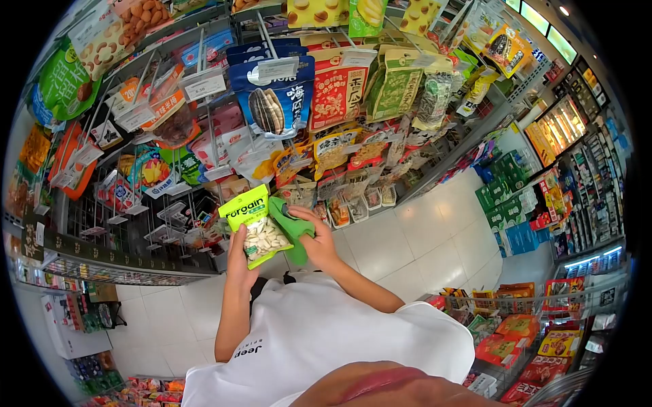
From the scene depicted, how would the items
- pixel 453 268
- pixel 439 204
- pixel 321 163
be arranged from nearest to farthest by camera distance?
pixel 321 163
pixel 453 268
pixel 439 204

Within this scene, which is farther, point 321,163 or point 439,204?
point 439,204

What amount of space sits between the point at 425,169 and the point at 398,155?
60.7 centimetres

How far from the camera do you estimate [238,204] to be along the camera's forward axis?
37.9 cm

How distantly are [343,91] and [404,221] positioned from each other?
1522 mm

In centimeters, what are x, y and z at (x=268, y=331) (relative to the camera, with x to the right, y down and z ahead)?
(-8.4, 20.2, 28.6)

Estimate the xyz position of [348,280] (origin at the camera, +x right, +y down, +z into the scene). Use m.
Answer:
(0.056, 0.150, 0.401)

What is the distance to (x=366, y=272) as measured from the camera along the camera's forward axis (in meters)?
1.528

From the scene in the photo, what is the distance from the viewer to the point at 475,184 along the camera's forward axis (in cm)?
190.4

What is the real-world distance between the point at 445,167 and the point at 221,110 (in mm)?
1163

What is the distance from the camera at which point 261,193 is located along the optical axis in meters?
0.386

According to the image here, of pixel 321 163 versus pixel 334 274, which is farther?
pixel 321 163

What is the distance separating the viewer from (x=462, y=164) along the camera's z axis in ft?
3.073

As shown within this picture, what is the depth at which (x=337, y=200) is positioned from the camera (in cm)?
142.9

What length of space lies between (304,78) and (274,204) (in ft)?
0.787

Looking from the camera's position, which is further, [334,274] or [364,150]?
[364,150]

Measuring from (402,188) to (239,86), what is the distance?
5.165ft

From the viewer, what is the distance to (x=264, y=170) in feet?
2.003

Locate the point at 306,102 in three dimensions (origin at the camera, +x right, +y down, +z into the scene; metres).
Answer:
(-0.028, -0.208, 0.384)

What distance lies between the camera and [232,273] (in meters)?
0.362

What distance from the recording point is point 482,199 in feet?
5.757

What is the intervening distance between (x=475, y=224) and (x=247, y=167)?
2.214 m

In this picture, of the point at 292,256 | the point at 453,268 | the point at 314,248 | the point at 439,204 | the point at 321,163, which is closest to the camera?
the point at 314,248
